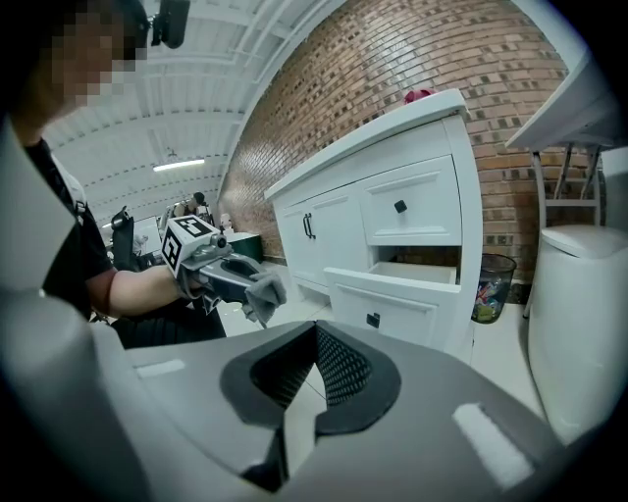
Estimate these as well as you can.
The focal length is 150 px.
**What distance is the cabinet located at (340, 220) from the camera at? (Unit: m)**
0.57 metres

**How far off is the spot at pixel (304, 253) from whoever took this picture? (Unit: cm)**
82 centimetres

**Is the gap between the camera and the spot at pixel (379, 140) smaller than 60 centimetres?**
yes

